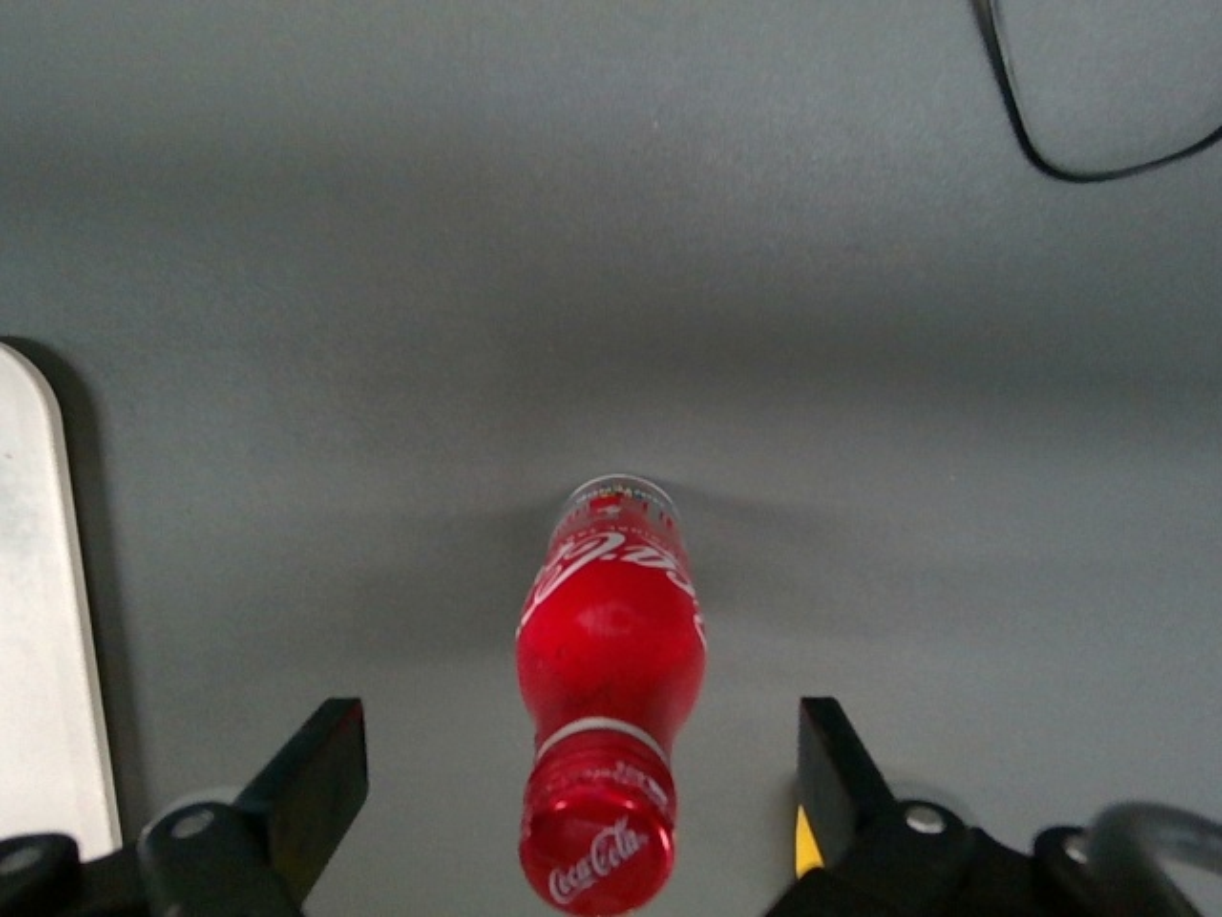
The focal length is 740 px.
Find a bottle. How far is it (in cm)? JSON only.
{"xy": [613, 629], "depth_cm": 16.2}
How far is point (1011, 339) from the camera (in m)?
0.282
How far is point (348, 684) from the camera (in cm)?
31.4
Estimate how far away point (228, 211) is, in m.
0.276
